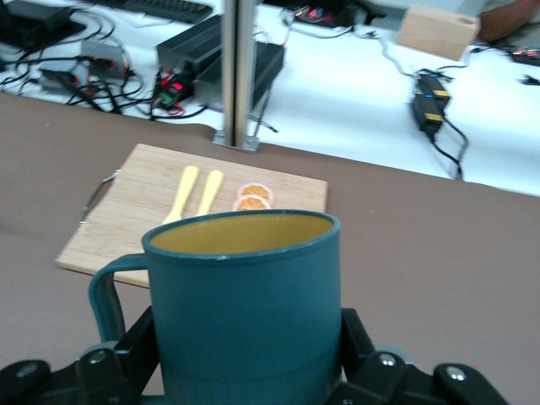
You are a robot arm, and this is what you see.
* **range to point [188, 168] (millimeters):** 522
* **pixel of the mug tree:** not in this picture
* **pixel of the cup:** [250, 312]
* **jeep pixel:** not in frame
* **estimated depth of point [167, 272] (millimeters):** 107
